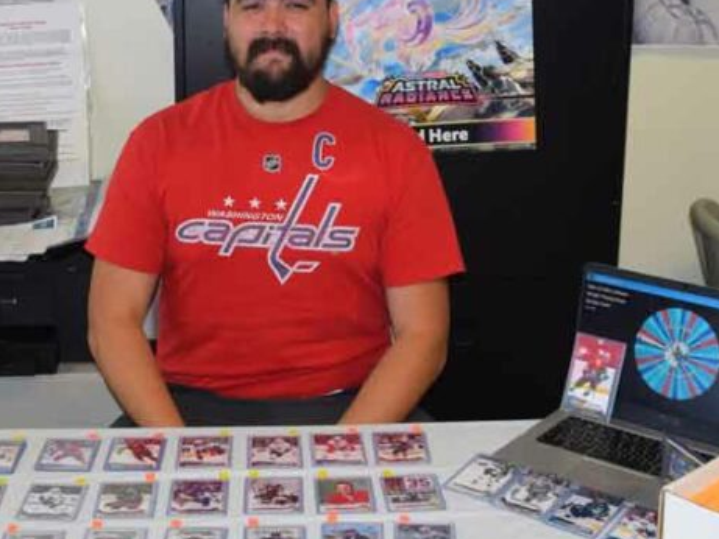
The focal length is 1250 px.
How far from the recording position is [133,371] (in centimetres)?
216

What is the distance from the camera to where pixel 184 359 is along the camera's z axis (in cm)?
227

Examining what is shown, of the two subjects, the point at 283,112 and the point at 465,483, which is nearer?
the point at 465,483

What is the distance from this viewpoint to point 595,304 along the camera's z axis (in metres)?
1.74

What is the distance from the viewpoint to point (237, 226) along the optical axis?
2199 millimetres

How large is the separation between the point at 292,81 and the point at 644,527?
1070mm

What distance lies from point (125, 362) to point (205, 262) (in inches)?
8.7

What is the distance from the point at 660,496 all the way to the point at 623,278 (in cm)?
36

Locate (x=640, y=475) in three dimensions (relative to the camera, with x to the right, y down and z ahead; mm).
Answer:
(363, 267, 1624)

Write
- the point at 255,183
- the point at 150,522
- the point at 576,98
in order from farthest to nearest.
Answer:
1. the point at 576,98
2. the point at 255,183
3. the point at 150,522

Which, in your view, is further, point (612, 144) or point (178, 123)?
point (612, 144)

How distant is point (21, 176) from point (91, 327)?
2.12ft

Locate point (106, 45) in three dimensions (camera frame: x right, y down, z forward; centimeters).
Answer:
(-60, -53, 295)

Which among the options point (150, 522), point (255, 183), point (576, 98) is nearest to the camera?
point (150, 522)

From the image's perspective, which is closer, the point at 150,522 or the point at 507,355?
the point at 150,522

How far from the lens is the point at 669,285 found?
168cm

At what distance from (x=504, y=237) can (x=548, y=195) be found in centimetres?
13

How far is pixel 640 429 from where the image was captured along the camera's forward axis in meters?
1.72

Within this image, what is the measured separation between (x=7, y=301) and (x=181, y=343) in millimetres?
530

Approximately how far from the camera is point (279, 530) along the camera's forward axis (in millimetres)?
1501

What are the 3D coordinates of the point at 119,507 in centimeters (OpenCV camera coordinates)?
(-30, 29, 155)

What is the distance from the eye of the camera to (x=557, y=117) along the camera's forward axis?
2671 millimetres

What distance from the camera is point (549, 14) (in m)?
2.62
